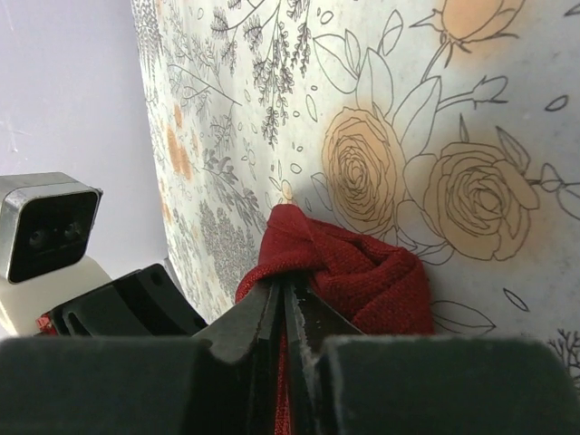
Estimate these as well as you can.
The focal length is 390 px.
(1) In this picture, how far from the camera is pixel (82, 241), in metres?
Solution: Approximately 0.194 metres.
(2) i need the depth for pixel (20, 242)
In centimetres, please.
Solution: Looks like 16.1 centimetres.
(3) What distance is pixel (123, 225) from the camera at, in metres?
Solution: Somewhere near 0.566 metres.
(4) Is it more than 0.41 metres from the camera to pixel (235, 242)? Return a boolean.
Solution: false
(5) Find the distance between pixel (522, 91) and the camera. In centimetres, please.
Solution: Roughly 7.1 centimetres.
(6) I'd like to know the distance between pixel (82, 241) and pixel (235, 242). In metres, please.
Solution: Roughly 0.089 metres in a straight line.
